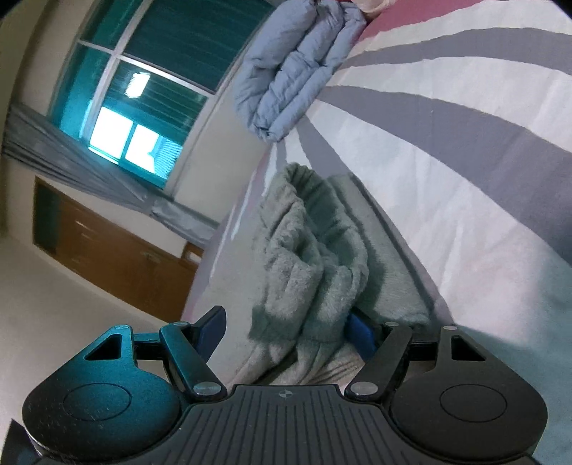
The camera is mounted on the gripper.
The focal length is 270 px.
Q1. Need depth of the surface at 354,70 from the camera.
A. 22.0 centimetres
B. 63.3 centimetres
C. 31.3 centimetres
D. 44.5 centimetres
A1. D.

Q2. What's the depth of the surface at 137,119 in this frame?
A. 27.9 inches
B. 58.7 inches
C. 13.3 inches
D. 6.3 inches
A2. B.

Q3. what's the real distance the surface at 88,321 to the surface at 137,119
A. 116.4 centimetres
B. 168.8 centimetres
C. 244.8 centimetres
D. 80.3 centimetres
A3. B.

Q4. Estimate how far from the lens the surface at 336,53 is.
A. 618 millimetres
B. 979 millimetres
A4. A.

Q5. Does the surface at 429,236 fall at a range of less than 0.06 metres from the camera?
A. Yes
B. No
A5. B.

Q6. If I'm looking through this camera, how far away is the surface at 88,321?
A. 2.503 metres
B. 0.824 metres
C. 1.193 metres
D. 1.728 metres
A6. D.

